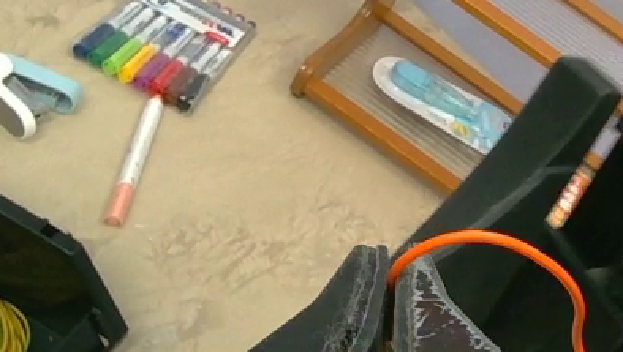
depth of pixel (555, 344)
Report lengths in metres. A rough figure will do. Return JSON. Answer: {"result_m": 0.19}
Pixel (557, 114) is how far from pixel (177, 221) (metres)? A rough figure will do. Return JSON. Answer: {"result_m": 0.36}
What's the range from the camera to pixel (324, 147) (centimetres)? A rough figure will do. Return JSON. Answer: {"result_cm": 60}
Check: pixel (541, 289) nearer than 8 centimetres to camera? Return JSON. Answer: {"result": false}
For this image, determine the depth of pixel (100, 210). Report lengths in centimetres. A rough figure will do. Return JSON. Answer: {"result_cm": 49}
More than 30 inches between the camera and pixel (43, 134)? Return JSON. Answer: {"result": false}
